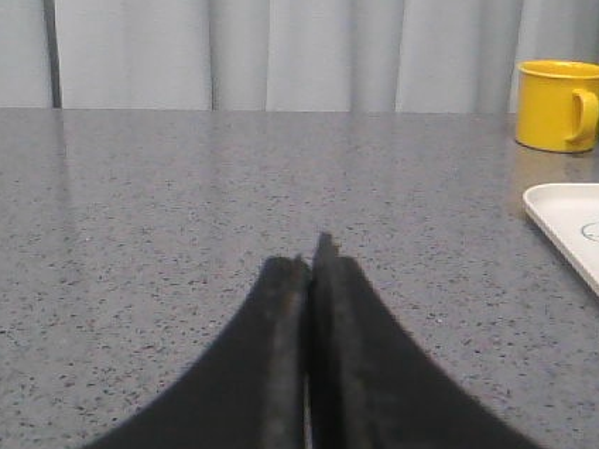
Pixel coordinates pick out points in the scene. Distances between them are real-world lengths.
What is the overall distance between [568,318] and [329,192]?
201 millimetres

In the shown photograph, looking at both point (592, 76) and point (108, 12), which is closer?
point (592, 76)

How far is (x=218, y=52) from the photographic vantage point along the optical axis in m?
0.698

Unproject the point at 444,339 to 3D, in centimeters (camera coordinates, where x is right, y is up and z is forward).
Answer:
(6.5, -5.1, 31.6)

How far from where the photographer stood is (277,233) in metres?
0.423

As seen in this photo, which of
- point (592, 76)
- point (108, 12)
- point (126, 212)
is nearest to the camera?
point (126, 212)

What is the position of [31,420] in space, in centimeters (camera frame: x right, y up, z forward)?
(-9.8, -7.1, 26.7)

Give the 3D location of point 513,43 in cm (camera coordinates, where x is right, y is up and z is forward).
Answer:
(22.2, 18.8, 70.1)

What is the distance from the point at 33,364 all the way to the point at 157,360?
0.166ft

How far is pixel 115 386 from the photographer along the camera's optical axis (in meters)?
0.286

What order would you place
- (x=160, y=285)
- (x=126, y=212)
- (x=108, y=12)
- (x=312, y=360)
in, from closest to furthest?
(x=312, y=360), (x=160, y=285), (x=126, y=212), (x=108, y=12)

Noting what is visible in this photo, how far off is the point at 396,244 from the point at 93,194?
8.48 inches

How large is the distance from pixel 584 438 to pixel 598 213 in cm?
23.1

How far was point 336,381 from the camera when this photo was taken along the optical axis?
0.087 m

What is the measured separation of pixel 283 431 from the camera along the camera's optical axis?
0.070m

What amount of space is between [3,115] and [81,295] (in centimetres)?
40.1

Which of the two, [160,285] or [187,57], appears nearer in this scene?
[160,285]

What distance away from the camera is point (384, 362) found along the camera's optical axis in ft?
0.278

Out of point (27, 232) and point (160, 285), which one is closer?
point (160, 285)

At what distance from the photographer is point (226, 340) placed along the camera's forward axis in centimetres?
9.2

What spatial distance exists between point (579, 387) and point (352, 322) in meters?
0.223

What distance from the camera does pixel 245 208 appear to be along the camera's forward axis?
46.1 cm

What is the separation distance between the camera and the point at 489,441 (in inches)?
2.72
